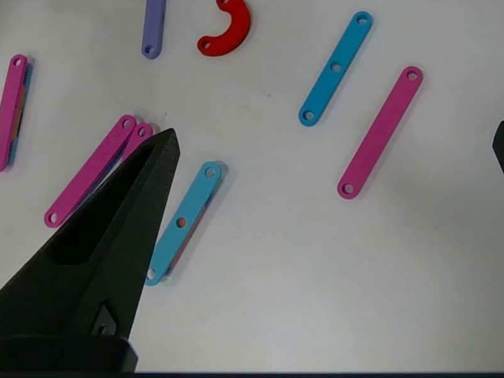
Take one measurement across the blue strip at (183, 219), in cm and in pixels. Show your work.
Actual size ≈ 12.0 cm
Endpoints: (147, 285), (216, 163)
Size in pixels = √((216 − 147)² + (285 − 163)²) = 140 px
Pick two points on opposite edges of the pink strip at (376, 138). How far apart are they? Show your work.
Actual size ≈ 13.0 cm
Endpoints: (343, 197), (417, 68)
Size in pixels = √((417 − 343)² + (197 − 68)²) = 149 px
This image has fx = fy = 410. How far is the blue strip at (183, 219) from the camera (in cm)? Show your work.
Distance = focal length × actual size / size in pixels = 410 × 12.0 / 140 = 35.1 cm
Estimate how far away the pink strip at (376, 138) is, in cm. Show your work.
Distance = focal length × actual size / size in pixels = 410 × 13.0 / 149 = 35.8 cm
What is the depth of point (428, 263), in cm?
32.4
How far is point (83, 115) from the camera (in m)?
0.422
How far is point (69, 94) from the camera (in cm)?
43.3
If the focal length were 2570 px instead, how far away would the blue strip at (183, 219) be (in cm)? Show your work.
Distance = focal length × actual size / size in pixels = 2570 × 12.0 / 140 = 220.3 cm
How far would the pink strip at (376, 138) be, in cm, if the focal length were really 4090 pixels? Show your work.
Distance = focal length × actual size / size in pixels = 4090 × 13.0 / 149 = 356.8 cm
